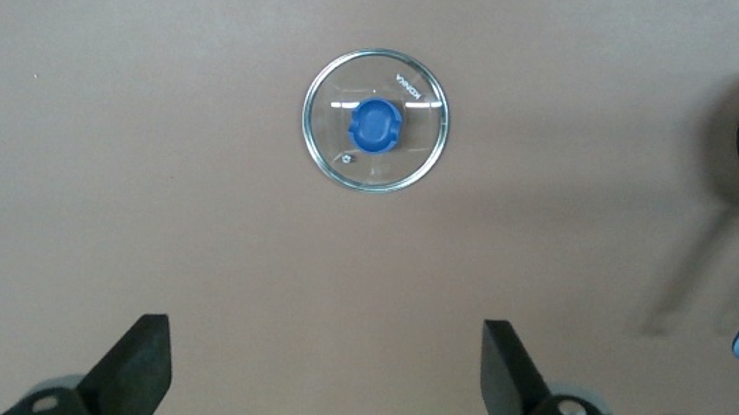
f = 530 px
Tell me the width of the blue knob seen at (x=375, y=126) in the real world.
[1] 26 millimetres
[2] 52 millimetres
[2] 52 millimetres
